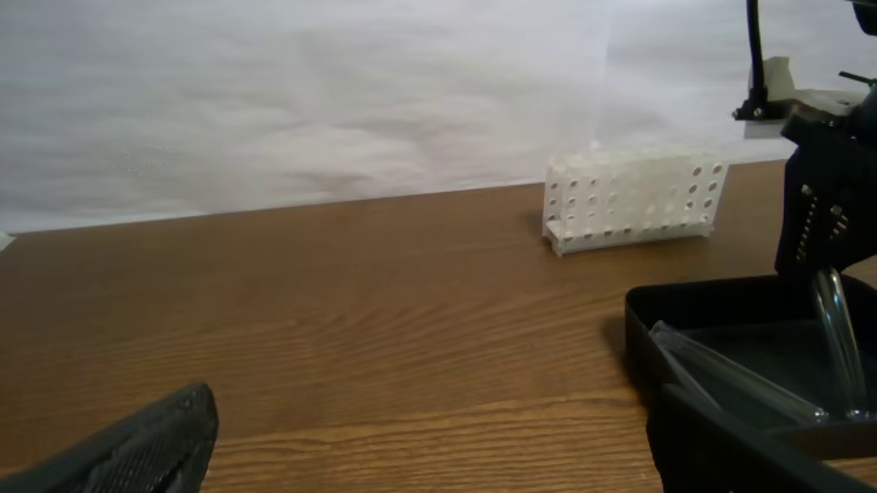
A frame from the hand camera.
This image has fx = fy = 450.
### State the distance between the gripper fingertips and the white rack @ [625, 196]. I need it in cm. No need to be exact. Format: JSON
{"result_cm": 42}

